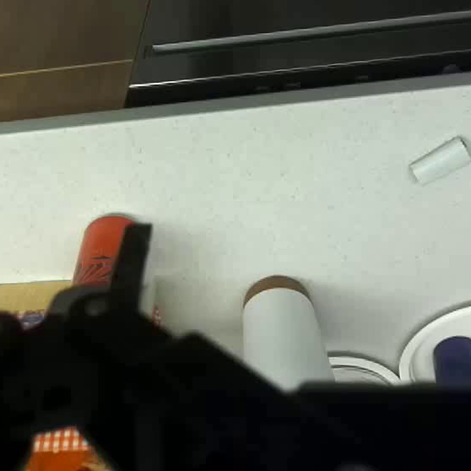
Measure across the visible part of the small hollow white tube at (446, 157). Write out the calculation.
Actual span ≈ 5.8 cm
Edge pixels: (412, 177), (468, 146)
Span in pixels = √((468 - 412)² + (177 - 146)²) = 64 px
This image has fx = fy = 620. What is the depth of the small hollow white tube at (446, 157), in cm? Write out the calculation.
Depth = focal length × actual span / span in pixels = 620 × 5.8 / 64 = 56.2 cm
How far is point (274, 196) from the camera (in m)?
0.628
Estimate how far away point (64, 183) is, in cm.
62.4
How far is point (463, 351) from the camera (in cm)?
69.8
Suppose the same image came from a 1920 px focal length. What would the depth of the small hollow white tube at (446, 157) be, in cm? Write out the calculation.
Depth = focal length × actual span / span in pixels = 1920 × 5.8 / 64 = 174.0 cm
